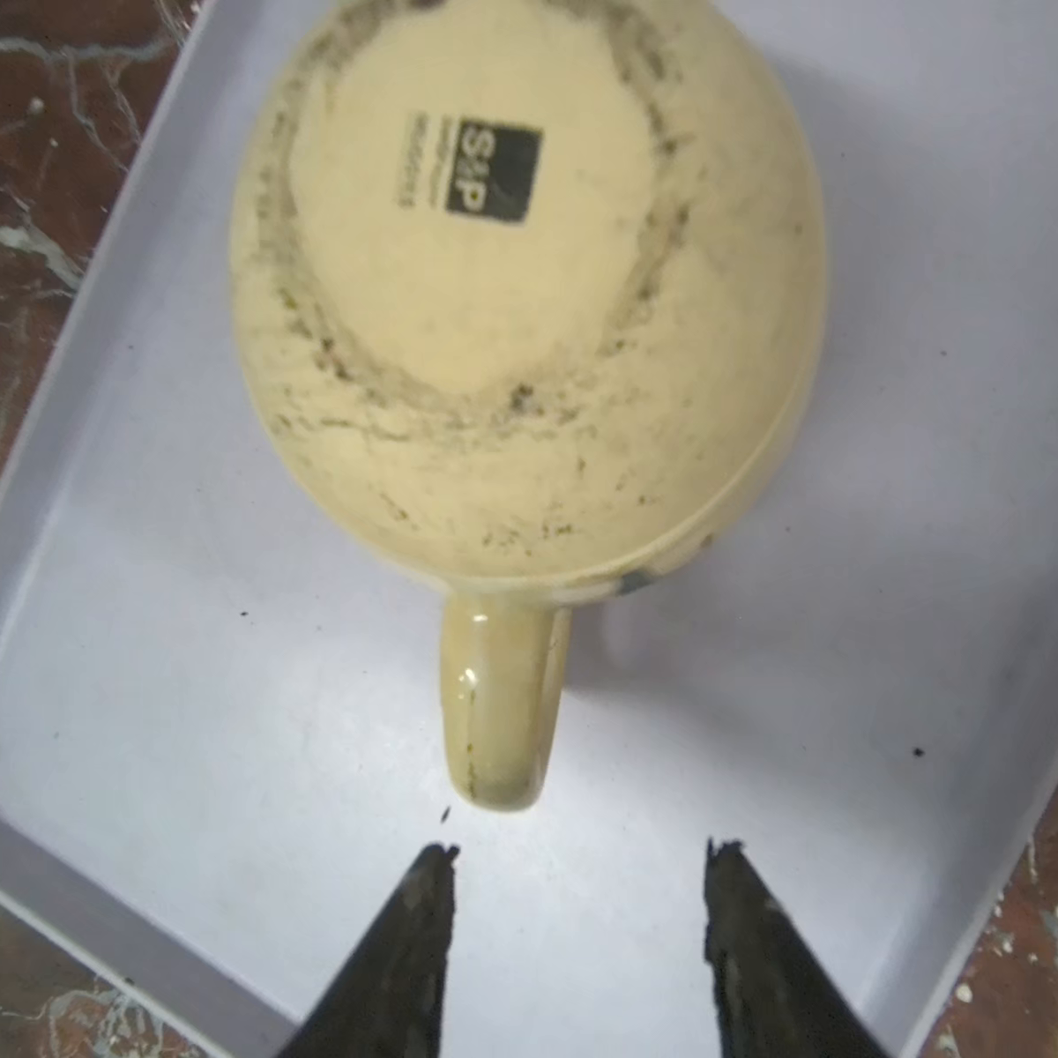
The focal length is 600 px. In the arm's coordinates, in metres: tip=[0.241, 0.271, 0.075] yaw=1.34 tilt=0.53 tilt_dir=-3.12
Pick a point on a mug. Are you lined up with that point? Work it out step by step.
Mug: pixel (526, 302)
Spot straight below the gripper: (599, 751)
Offset right in the picture ≈ 0.000 m
Offset up in the picture ≈ 0.075 m
Picture right, in the arm's axes = (cos(yaw), sin(yaw)) = (cos(1.34), sin(1.34)) = (0.229, 0.973)
Picture up, in the arm's axes = (-sin(yaw), cos(yaw)) = (-0.973, 0.229)
Move = offset right × picture right + offset up × picture up = 0.000 × (0.229, 0.973) + 0.075 × (-0.973, 0.229) = (-0.073, 0.017) m
Target = tip + move = (0.241, 0.271) + (-0.073, 0.017) = (0.168, 0.288) m
Length of the move = √((-0.073)² + 0.017²) = 0.075 m
Lined up (within 0.02 m)? 0.075 ≥ 0.02, so no
